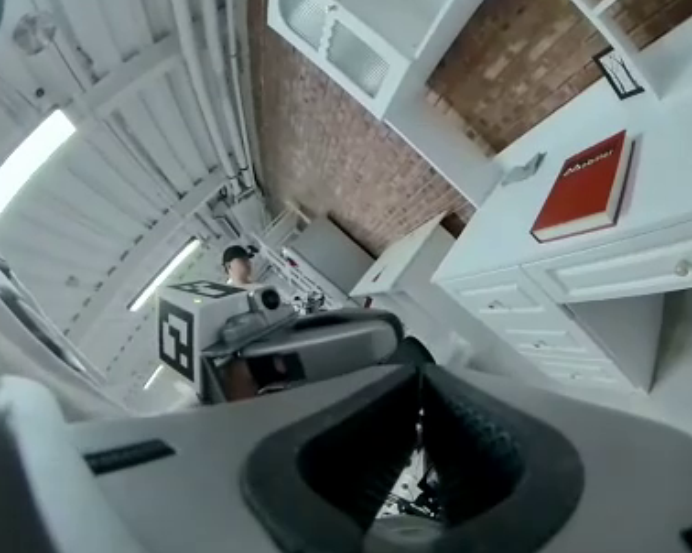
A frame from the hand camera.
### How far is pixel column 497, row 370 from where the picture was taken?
132.0 centimetres, roughly.

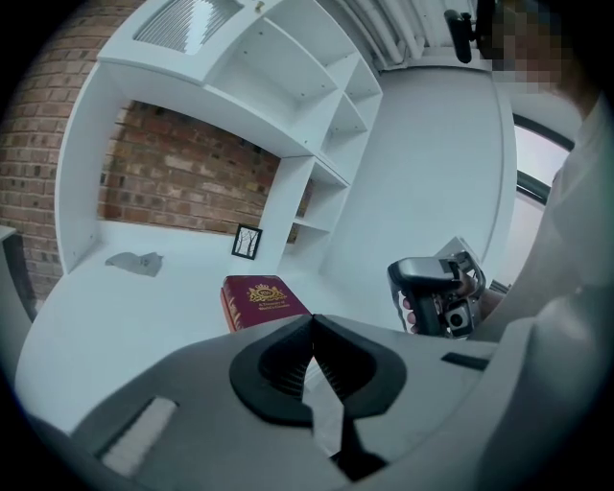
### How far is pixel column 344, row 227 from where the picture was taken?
106.3 centimetres, roughly.

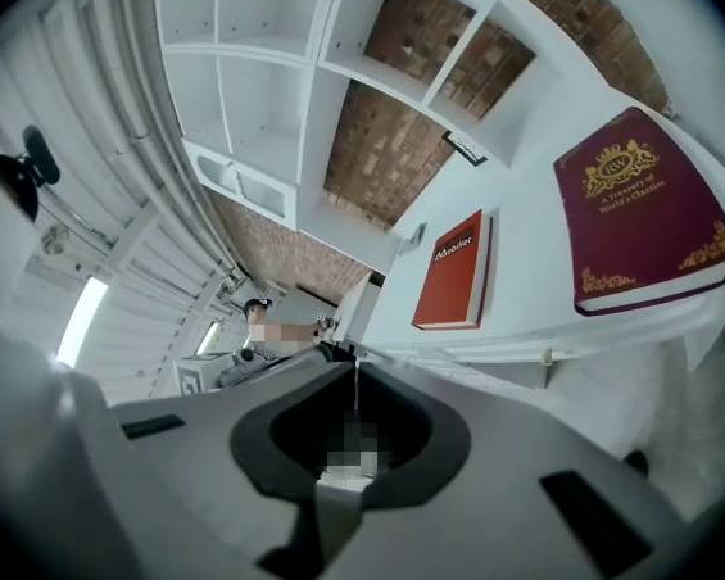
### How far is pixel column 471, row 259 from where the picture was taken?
33.1 centimetres, roughly.

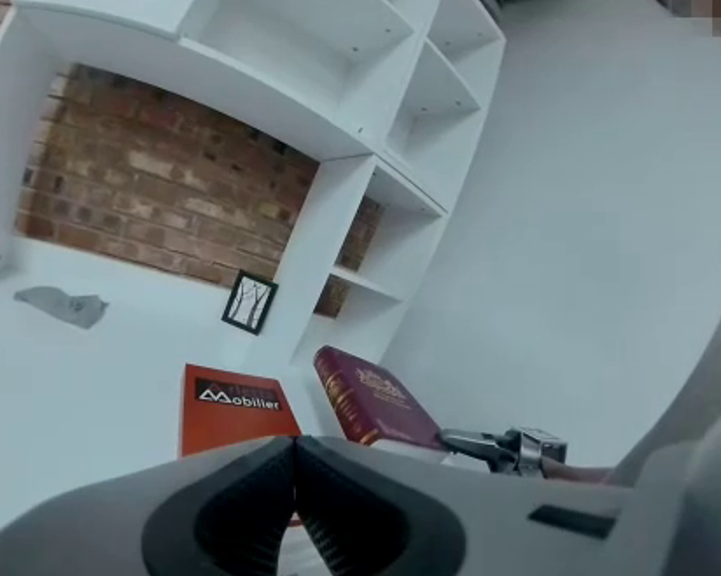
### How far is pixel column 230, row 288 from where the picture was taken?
72.1 centimetres, roughly.

